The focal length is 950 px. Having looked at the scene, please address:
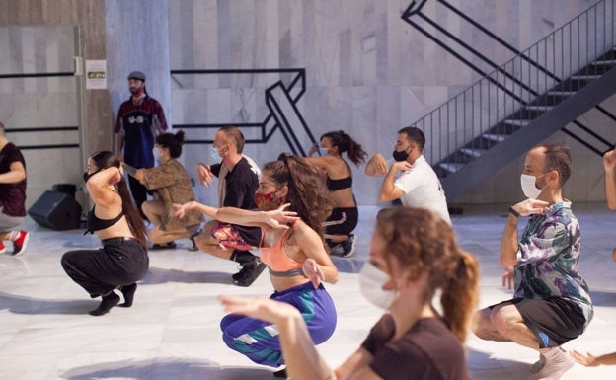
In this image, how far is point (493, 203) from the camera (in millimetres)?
12195

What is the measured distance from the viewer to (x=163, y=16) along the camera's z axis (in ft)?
38.4

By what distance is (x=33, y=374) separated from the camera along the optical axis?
16.5 ft

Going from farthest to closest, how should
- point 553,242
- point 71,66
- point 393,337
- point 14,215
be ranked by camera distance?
point 71,66, point 14,215, point 553,242, point 393,337

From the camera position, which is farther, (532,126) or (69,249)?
(532,126)

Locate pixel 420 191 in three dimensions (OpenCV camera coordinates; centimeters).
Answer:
(77, 1, 652)

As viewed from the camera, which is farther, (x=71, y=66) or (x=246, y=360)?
(x=71, y=66)

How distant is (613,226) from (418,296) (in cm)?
812

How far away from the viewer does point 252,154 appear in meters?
11.8

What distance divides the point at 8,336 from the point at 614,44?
869cm

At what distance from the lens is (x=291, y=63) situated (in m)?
11.8

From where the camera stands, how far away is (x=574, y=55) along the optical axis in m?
11.8

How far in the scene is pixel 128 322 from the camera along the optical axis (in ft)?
20.1

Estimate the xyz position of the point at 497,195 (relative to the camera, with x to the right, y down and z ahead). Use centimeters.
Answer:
(244, 8, 1223)

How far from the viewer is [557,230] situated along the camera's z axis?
4.49 metres

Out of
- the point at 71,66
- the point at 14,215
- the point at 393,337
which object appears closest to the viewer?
the point at 393,337

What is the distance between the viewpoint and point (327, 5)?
11773 mm

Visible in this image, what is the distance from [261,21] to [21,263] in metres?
4.86

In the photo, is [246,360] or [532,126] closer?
[246,360]

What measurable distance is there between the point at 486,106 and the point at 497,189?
1.12 meters

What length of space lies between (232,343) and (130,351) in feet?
3.48

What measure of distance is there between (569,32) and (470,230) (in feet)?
11.2

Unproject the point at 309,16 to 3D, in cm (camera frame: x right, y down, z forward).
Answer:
(2, -216, 1179)
